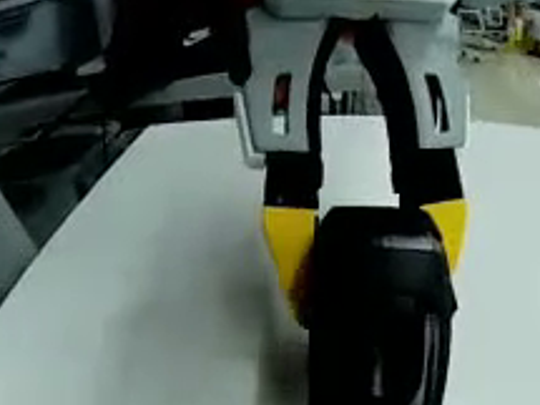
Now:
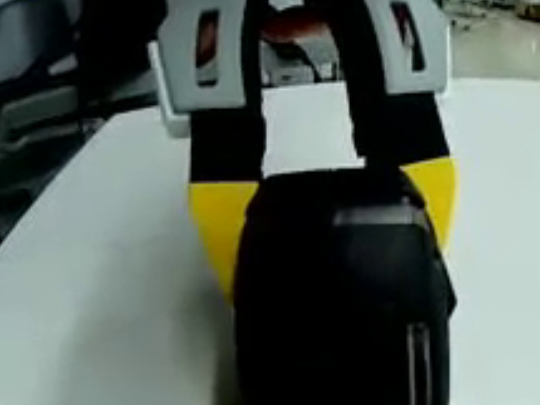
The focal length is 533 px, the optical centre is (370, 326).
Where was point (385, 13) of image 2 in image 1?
[420, 83]
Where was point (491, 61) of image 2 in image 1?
[498, 93]
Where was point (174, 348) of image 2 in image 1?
[222, 334]
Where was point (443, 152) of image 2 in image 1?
[458, 195]
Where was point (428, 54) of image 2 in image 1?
[452, 117]
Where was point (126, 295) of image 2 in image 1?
[176, 287]
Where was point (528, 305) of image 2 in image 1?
[520, 321]
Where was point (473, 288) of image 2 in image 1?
[474, 303]
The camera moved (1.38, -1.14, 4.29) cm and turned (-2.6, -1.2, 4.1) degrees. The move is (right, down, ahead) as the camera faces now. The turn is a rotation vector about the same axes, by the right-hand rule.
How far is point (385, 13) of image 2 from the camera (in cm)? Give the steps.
In image 1: (420, 83)
Lens distortion: too large to triangulate
Depth ≈ 14.8 cm
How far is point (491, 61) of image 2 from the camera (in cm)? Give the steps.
In image 1: (498, 93)
Lens distortion: too large to triangulate
Depth ≈ 337.8 cm
